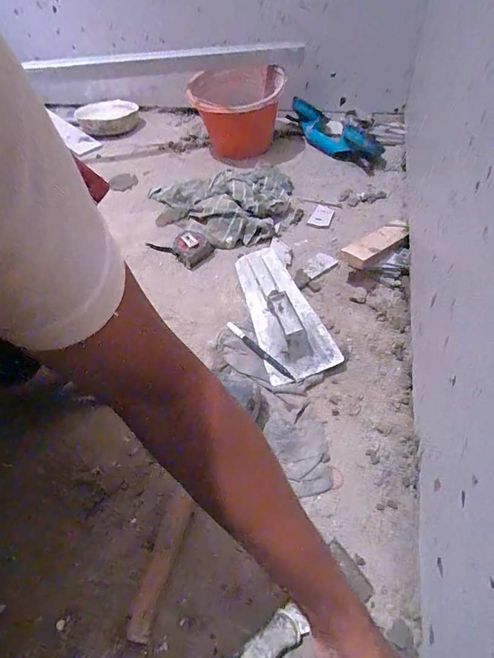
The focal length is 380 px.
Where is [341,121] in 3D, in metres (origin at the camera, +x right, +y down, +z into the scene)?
(0.237, -0.520, 0.958)

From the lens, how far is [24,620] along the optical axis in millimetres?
407

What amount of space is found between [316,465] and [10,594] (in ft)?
1.23

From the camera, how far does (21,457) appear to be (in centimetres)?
47.8

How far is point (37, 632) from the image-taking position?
402mm

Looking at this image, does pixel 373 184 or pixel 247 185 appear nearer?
pixel 247 185

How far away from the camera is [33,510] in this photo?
462 mm

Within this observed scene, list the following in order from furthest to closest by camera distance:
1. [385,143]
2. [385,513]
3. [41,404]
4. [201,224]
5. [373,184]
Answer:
1. [385,143]
2. [373,184]
3. [201,224]
4. [41,404]
5. [385,513]

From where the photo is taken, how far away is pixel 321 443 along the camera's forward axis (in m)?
0.51

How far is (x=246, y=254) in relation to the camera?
2.499 feet

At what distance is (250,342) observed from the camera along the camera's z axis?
2.031 ft

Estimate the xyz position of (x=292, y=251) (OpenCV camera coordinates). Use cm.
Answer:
(9.1, -15.3, 76.0)

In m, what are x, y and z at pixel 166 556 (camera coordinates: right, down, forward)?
(-0.095, 0.267, 0.449)

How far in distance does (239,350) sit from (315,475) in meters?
0.22

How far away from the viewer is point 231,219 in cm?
77.6

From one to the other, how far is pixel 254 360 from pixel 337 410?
0.481ft

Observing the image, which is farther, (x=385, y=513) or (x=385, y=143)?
(x=385, y=143)

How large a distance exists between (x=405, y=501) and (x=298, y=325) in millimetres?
266

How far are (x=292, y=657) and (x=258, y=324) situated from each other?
1.387ft

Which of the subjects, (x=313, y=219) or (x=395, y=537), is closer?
(x=395, y=537)

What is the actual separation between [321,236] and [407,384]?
37.0 centimetres

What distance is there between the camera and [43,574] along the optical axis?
1.417ft

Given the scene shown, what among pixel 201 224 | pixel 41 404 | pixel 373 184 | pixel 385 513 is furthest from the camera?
pixel 373 184
